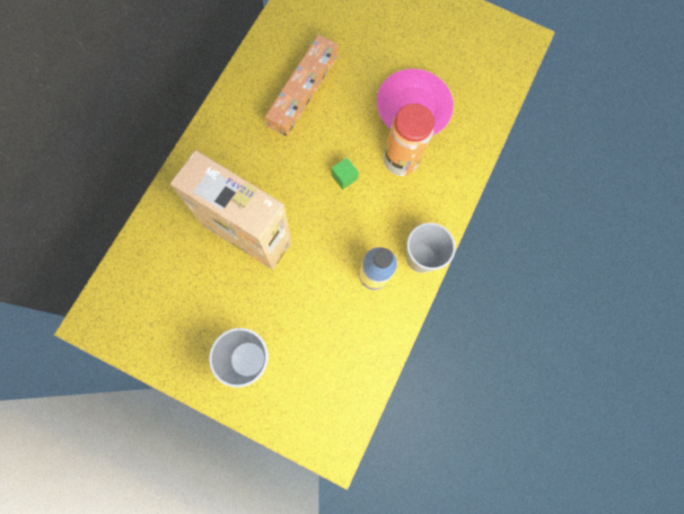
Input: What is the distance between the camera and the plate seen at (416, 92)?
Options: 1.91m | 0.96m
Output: 0.96m
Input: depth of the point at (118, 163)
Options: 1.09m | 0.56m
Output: 1.09m
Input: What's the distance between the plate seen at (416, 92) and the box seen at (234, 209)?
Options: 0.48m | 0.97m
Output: 0.48m
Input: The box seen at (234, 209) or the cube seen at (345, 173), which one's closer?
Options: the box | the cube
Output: the box
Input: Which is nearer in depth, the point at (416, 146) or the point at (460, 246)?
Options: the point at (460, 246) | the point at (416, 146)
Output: the point at (416, 146)
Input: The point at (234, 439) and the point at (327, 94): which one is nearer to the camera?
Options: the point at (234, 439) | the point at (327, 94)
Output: the point at (327, 94)
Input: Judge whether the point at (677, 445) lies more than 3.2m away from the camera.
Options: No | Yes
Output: No
